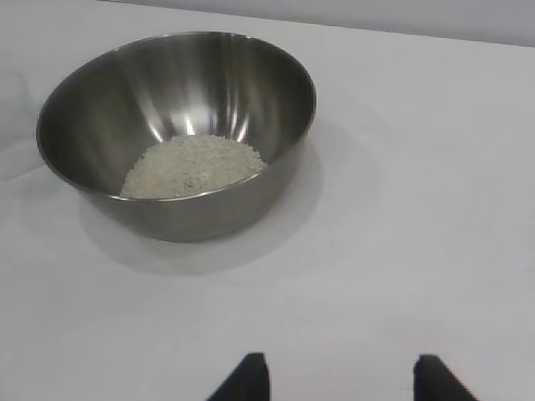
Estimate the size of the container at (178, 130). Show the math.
Physical size ~ 18.0 cm
Opposite edges: (61, 83), (293, 171)
Size in the image = sqrt((293 - 61)**2 + (171 - 83)**2) = 248 px
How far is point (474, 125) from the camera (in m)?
0.499
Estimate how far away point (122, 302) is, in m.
0.378
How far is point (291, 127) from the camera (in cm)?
43.6
